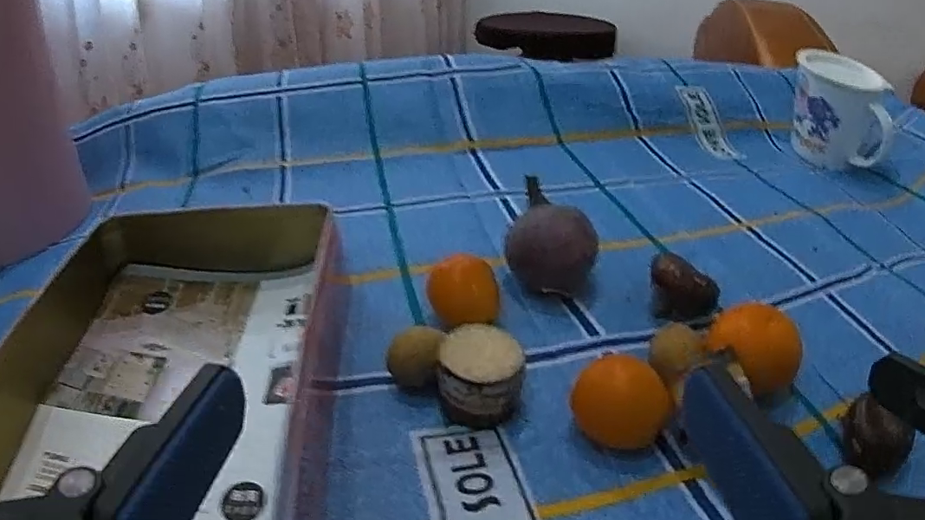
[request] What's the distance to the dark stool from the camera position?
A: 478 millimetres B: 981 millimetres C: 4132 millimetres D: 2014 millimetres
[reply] D
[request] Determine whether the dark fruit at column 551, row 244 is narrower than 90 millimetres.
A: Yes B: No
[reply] A
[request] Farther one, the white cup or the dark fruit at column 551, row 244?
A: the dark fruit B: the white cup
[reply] B
